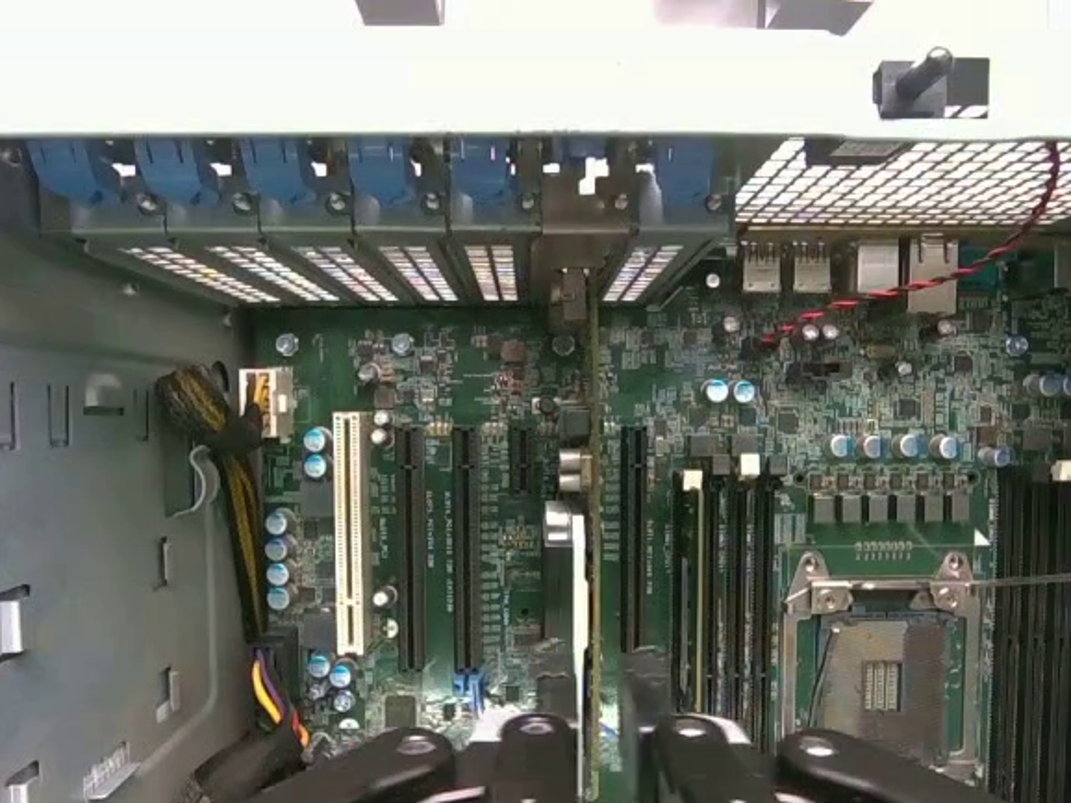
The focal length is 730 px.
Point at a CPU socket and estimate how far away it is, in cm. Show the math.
Pixel: (886, 675)
Endpoints: (780, 660), (980, 666)
Span in the image = sqrt((980 - 780)^2 + (666 - 660)^2) = 200 px
Real span: about 7.8 cm
Distance from the camera = focal length * real span / span in the image = 730 * 7.8 / 200 = 28.5 cm
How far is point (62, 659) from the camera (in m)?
0.17
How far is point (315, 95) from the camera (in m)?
0.12
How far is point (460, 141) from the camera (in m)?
0.14
